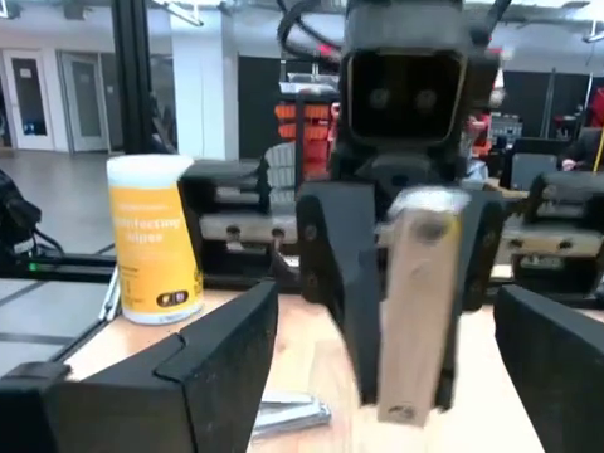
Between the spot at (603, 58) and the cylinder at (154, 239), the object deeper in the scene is the spot at (603, 58).
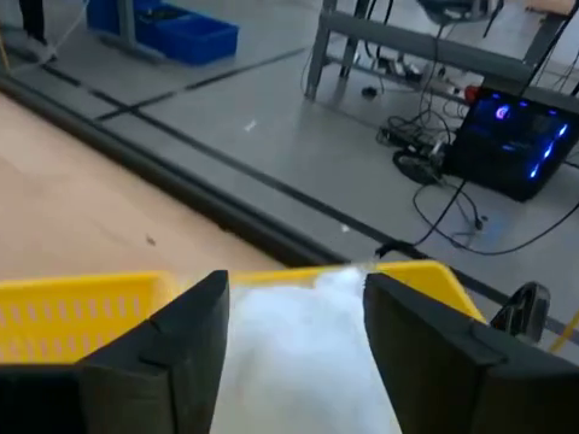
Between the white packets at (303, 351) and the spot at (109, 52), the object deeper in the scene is the spot at (109, 52).
